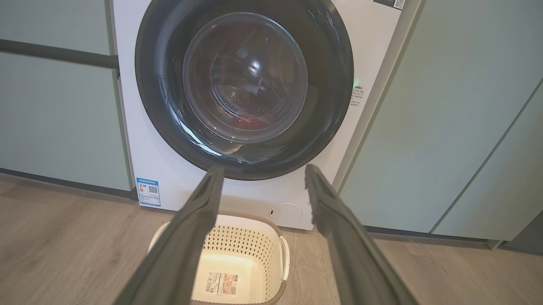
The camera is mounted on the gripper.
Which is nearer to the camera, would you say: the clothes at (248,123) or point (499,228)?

The clothes at (248,123).

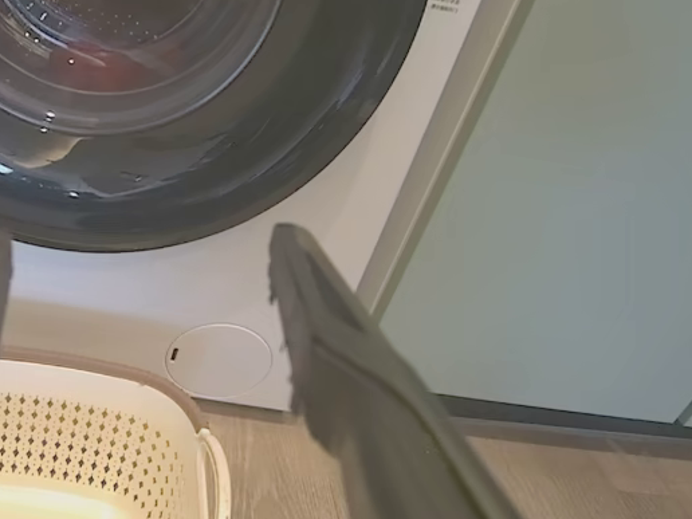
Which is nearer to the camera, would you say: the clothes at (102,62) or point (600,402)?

The clothes at (102,62).

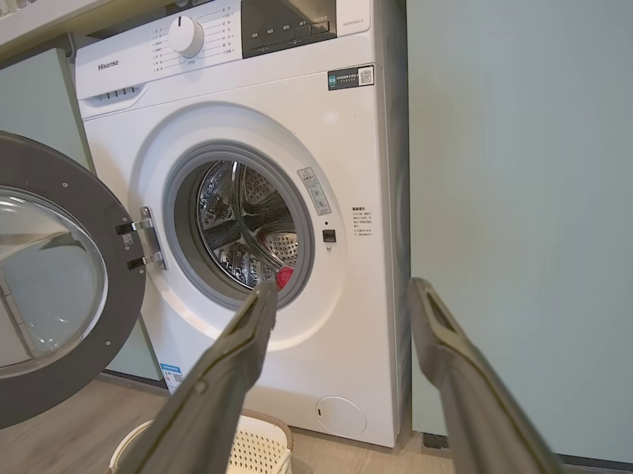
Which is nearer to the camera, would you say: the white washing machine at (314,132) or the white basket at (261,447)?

The white washing machine.

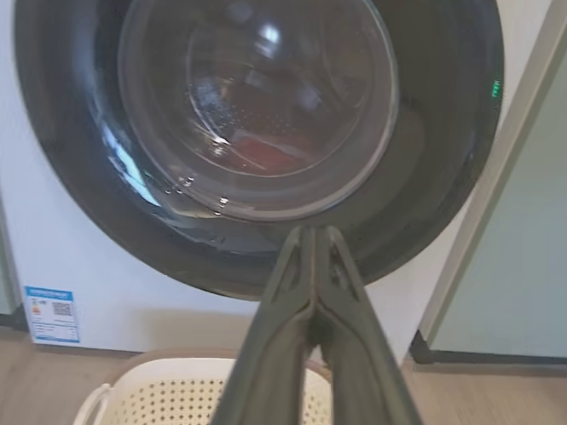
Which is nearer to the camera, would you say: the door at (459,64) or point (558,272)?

The door at (459,64).

